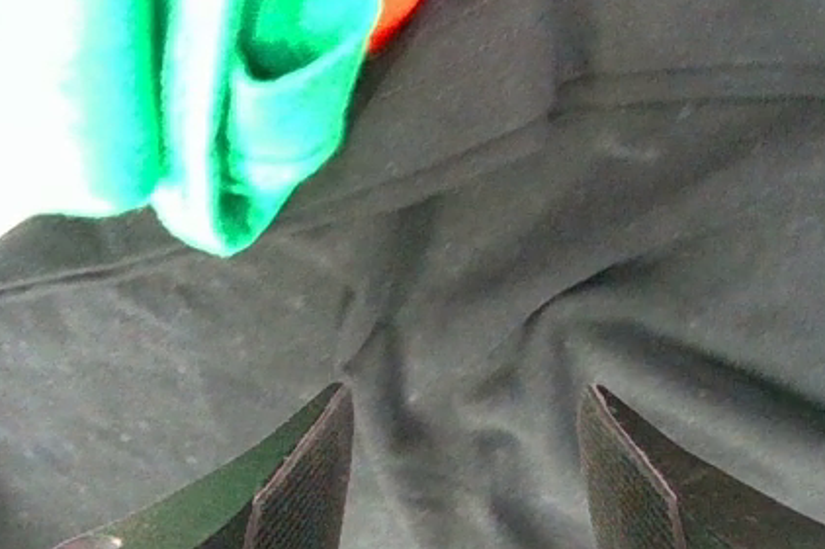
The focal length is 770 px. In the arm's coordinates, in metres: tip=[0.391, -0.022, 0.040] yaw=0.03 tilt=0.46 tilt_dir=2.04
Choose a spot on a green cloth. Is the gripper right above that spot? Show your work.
Green cloth: pixel (102, 28)
Where the gripper would land: (489, 343)
Error right in the image ≈ -0.049 m
Error up in the image ≈ 0.070 m
Image right, in the arm's axes = (cos(yaw), sin(yaw)) = (cos(0.03), sin(0.03)) = (1.000, 0.030)
Image up, in the arm's axes = (-sin(yaw), cos(yaw)) = (-0.030, 1.000)
Move = error right · image right + error up · image up = -0.049 · (1.000, 0.030) + 0.070 · (-0.030, 1.000) = (-0.051, 0.069) m
Target = tip + move = (0.391, -0.022) + (-0.051, 0.069) = (0.340, 0.047) m
Distance to move = √((-0.051)² + 0.069²) = 0.086 m
Lined up (within 0.02 m)? 0.086 ≥ 0.02, so no
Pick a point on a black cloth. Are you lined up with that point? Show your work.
Black cloth: pixel (728, 143)
Where the gripper would land: (489, 343)
Error right in the image ≈ 0.045 m
Error up in the image ≈ 0.049 m
Image right, in the arm's axes = (cos(yaw), sin(yaw)) = (cos(0.03), sin(0.03)) = (1.000, 0.030)
Image up, in the arm's axes = (-sin(yaw), cos(yaw)) = (-0.030, 1.000)
Move = error right · image right + error up · image up = 0.045 · (1.000, 0.030) + 0.049 · (-0.030, 1.000) = (0.044, 0.050) m
Target = tip + move = (0.391, -0.022) + (0.044, 0.050) = (0.435, 0.028) m
Distance to move = √(0.044² + 0.050²) = 0.067 m
Lined up (within 0.02 m)? 0.067 ≥ 0.02, so no
